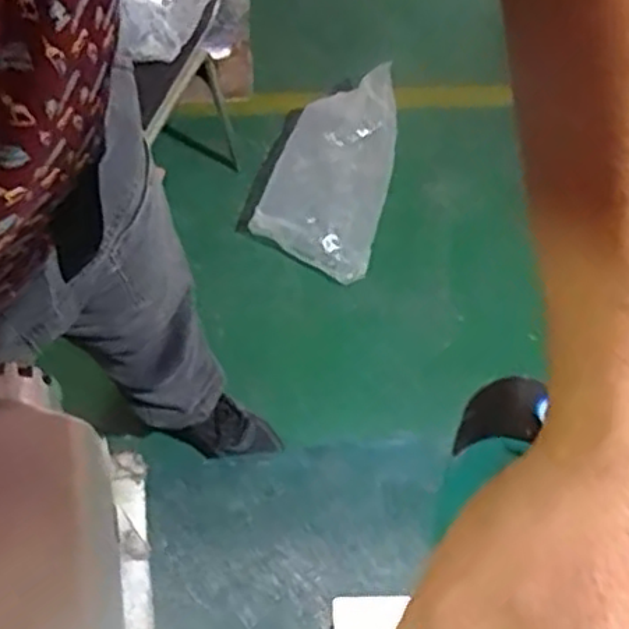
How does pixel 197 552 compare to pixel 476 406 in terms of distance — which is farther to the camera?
pixel 197 552

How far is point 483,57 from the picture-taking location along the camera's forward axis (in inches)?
76.61

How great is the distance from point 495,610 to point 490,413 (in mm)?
109

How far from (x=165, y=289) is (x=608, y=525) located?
730mm

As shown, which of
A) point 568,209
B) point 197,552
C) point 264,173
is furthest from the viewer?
point 264,173

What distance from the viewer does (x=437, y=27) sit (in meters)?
1.935

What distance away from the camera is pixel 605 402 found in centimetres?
23.6

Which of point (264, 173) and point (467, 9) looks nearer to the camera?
point (264, 173)

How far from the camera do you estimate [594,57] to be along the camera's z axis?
0.852 ft

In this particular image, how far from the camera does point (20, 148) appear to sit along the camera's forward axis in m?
0.341

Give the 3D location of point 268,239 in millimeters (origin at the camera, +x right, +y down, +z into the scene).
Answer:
(-92, -149, 1625)

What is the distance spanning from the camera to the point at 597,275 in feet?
0.811

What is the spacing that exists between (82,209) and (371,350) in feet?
3.260

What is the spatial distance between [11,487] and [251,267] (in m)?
1.173

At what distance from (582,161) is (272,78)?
1607mm

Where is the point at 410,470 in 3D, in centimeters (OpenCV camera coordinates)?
(8.0, 13.0, 67.9)

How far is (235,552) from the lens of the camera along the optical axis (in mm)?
636

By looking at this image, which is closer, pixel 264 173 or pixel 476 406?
pixel 476 406

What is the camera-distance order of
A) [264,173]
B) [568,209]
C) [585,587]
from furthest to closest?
[264,173] > [568,209] > [585,587]

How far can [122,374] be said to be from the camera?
108.9cm

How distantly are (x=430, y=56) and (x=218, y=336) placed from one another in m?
0.858

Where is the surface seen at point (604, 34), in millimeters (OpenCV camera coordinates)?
(89, -86, 256)

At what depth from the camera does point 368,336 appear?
1483 mm
